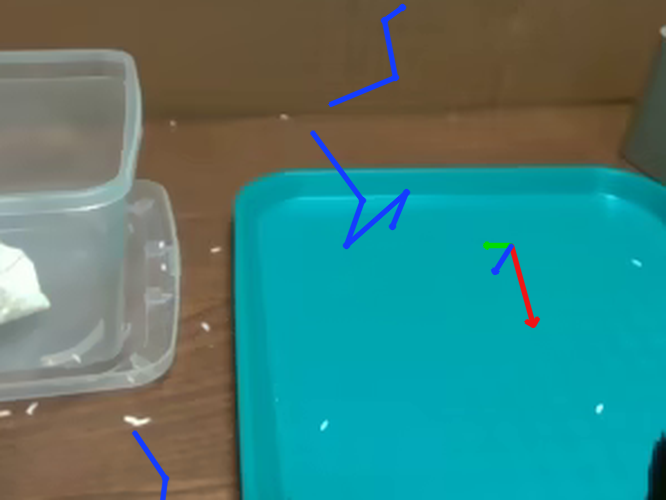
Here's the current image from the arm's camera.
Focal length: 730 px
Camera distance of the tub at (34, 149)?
about 44.0 cm
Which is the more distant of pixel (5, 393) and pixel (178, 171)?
pixel (178, 171)
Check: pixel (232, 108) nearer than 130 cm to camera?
yes
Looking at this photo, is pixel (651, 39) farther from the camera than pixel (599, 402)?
yes
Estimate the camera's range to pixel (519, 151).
about 59.2 cm
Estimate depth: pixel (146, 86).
about 59.0 cm
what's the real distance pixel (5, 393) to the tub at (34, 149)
about 17.1 cm
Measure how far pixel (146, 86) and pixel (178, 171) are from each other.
about 10.8 cm
